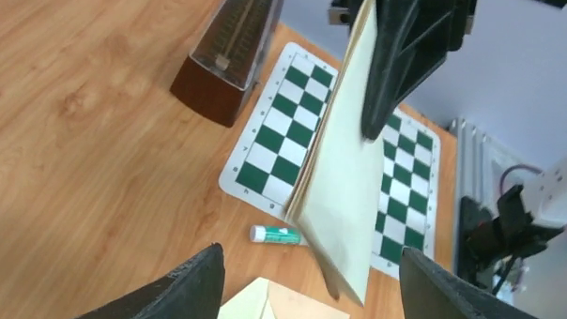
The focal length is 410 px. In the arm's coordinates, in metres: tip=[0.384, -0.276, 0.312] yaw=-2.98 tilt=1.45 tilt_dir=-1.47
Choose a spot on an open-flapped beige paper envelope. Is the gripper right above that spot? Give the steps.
Open-flapped beige paper envelope: at (331, 204)
Spot straight below the gripper: (311, 253)
Error right in the picture ≈ 0.000 m
Error up in the picture ≈ 0.013 m
Picture right, in the arm's axes = (cos(yaw), sin(yaw)) = (cos(-2.98), sin(-2.98)) = (-0.987, -0.161)
Picture up, in the arm's axes = (-sin(yaw), cos(yaw)) = (0.161, -0.987)
Move = error right × picture right + error up × picture up = 0.000 × (-0.987, -0.161) + 0.013 × (0.161, -0.987) = (0.002, -0.013) m
New position = tip + move = (0.384, -0.276) + (0.002, -0.013) = (0.386, -0.289) m
Length of the move = √(0.002² + (-0.013)²) = 0.013 m
Lined up (within 0.02 m)? 0.013 < 0.02, so yes
